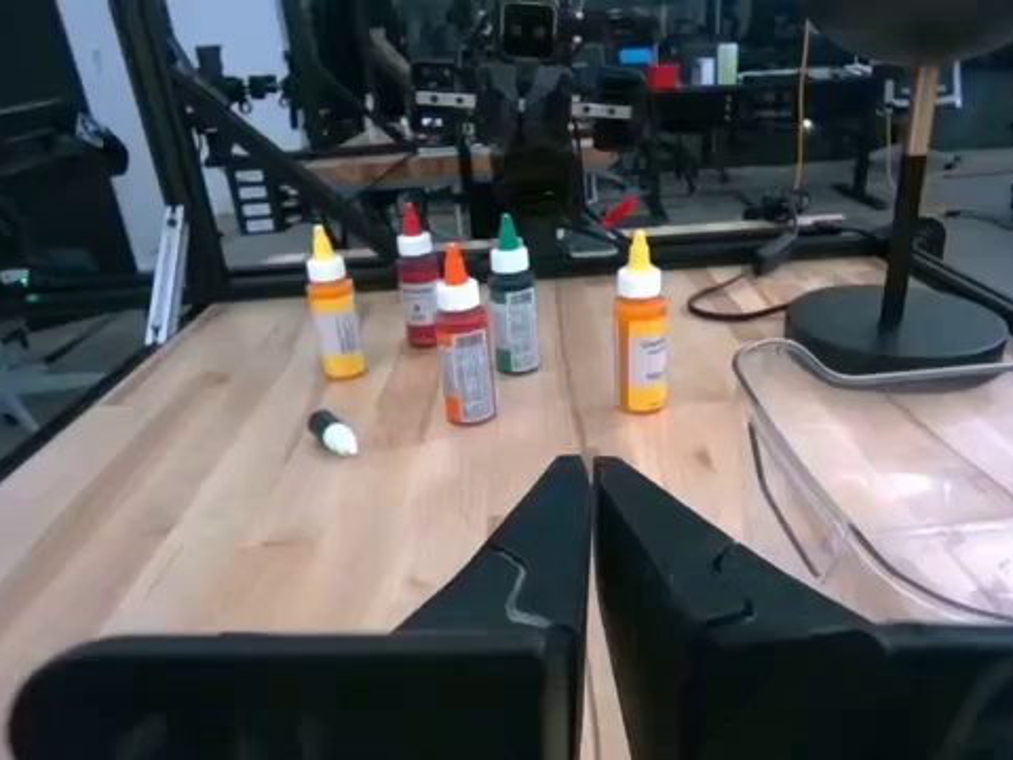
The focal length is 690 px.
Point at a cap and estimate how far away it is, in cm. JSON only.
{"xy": [638, 275], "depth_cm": 43.0}
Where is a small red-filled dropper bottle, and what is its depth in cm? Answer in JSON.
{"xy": [418, 262], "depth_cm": 56.6}
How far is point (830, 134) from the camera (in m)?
4.626
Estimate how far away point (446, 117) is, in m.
0.550
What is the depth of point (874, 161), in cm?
481.8
